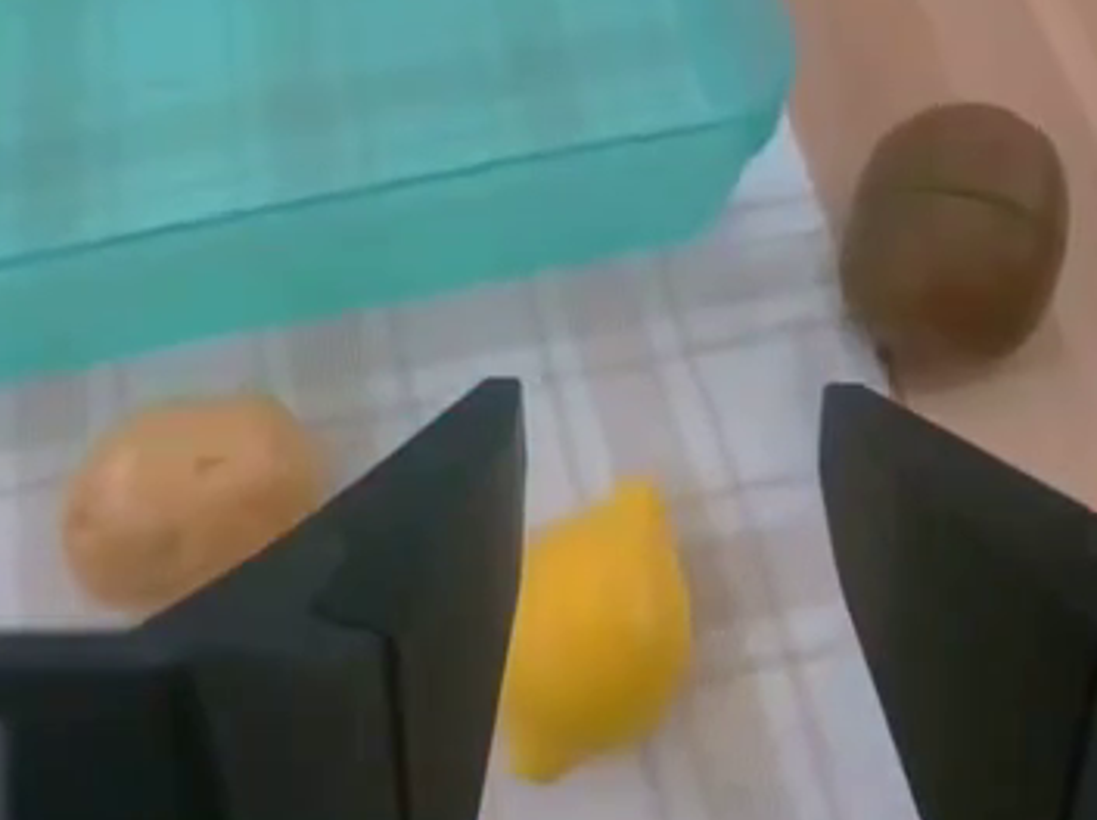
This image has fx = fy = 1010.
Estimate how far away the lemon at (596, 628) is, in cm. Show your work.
Physical size ≈ 4.9 cm
Opposite edges: (596, 501), (596, 756)
Apparent size = 756 - 501 = 255 px
Distance from the camera = focal length · physical size / apparent size = 1010 · 4.9 / 255 = 19.4 cm
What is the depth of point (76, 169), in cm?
29.0
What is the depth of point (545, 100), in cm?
29.6
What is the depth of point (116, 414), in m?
0.259
